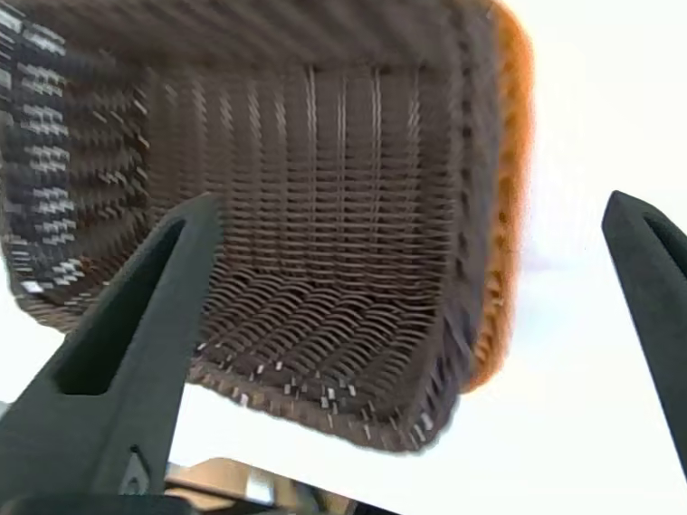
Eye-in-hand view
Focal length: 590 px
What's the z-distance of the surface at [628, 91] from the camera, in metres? 0.316
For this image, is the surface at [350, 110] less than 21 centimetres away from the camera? no
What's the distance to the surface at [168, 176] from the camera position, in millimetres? 414
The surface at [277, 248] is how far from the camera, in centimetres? 39.9
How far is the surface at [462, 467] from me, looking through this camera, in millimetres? 400
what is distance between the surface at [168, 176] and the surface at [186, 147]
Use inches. 1.0
